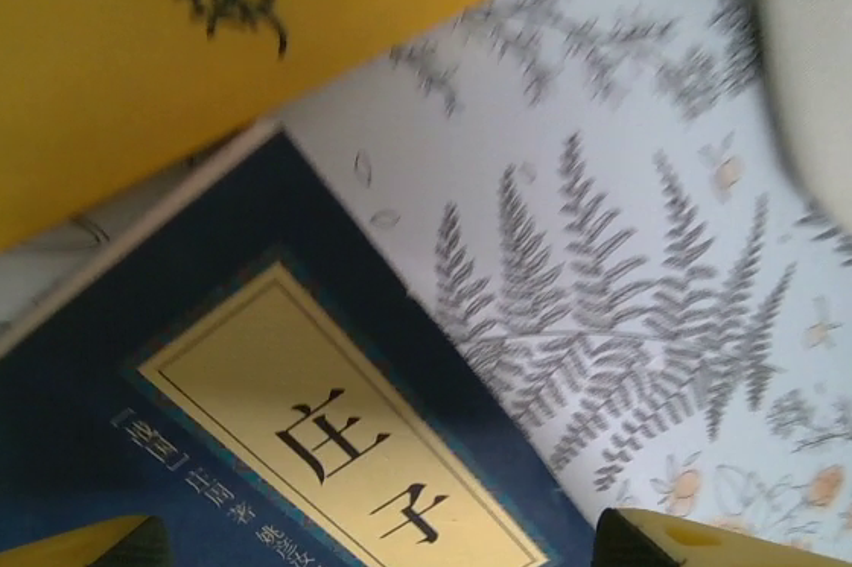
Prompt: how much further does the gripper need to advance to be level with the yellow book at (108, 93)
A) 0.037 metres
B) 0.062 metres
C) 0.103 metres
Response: A

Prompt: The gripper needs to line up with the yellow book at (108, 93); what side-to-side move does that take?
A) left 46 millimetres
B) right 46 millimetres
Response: A

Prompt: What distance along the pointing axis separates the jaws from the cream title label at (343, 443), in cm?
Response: 1.9 centimetres.

